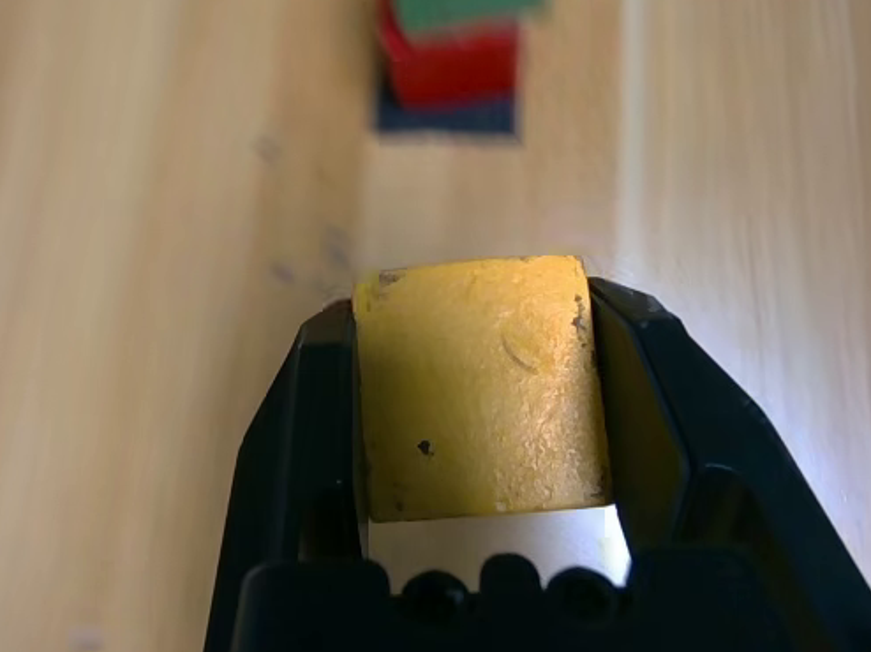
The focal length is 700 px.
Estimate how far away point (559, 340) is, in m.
0.118
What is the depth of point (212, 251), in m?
0.235
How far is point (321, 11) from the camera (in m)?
0.249
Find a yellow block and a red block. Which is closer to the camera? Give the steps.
Yellow block: pixel (478, 376), depth ≈ 11.8 cm
Red block: pixel (468, 64), depth ≈ 21.4 cm
Depths: 11.8 < 21.4
Answer: yellow block
